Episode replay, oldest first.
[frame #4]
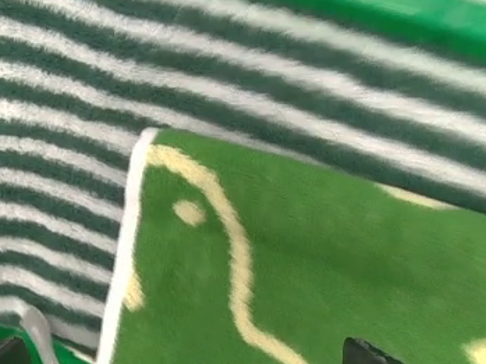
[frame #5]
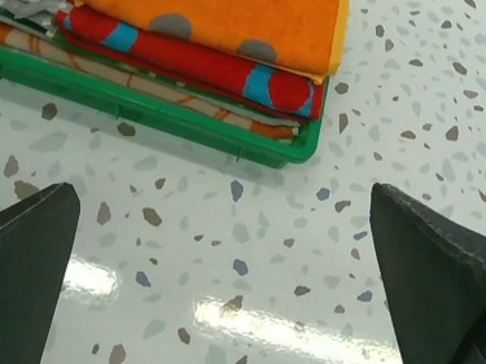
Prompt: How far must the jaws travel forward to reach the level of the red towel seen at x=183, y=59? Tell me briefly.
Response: 262 millimeters forward.

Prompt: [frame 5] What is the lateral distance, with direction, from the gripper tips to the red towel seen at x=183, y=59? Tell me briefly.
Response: About 50 millimeters left.

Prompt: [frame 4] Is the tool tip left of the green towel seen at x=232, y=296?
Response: yes

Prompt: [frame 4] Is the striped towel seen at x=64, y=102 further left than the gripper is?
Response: yes

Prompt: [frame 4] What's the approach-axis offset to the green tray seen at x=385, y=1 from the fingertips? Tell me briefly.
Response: 105 millimeters from the fingertips.

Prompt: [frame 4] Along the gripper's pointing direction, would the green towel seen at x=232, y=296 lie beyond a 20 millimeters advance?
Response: yes

